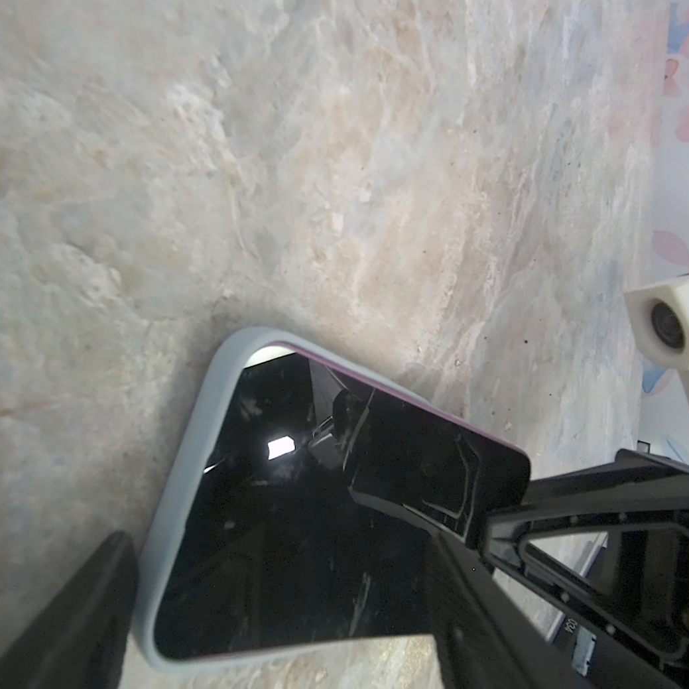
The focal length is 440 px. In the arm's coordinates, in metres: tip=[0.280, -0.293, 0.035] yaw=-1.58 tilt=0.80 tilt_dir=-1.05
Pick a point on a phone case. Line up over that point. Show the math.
Phone case: pixel (193, 479)
Where the gripper would land: (237, 527)
Error right in the image ≈ -0.010 m
Error up in the image ≈ 0.014 m
Image right, in the arm's axes = (cos(yaw), sin(yaw)) = (cos(-1.58), sin(-1.58)) = (-0.009, -1.000)
Image up, in the arm's axes = (-sin(yaw), cos(yaw)) = (1.000, -0.009)
Move = error right × image right + error up × image up = -0.010 × (-0.009, -1.000) + 0.014 × (1.000, -0.009) = (0.014, 0.010) m
New position = tip + move = (0.280, -0.293) + (0.014, 0.010) = (0.294, -0.283) m
Distance to move = √(0.014² + 0.010²) = 0.017 m
Already lined up (within 0.02 m)? 0.017 < 0.02, so yes
